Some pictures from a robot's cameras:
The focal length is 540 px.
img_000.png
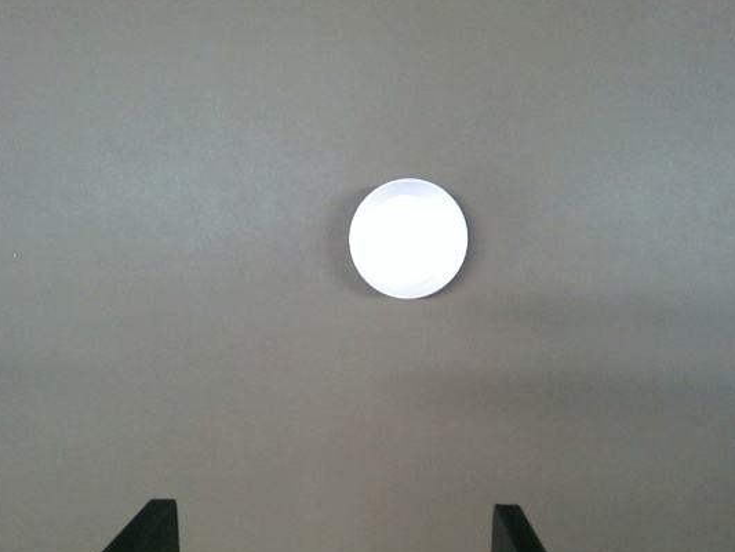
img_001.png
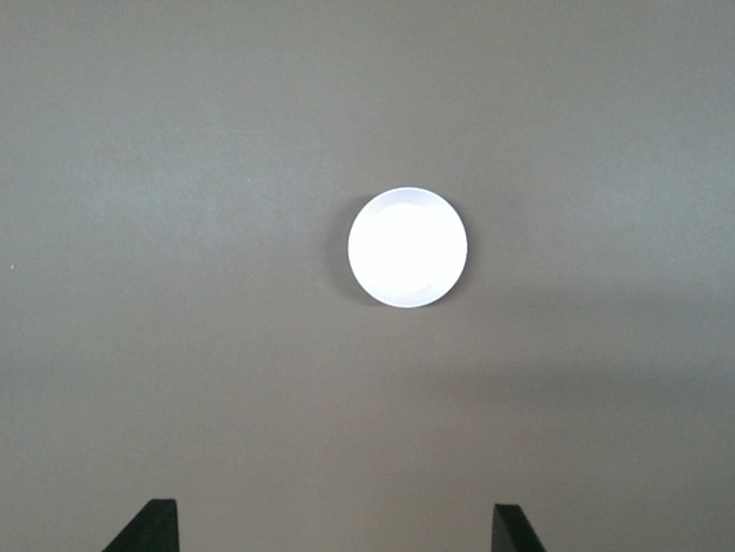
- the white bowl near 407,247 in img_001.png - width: 12.5 cm
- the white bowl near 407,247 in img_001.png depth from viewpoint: 57.0 cm
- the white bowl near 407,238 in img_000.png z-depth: 56.5 cm
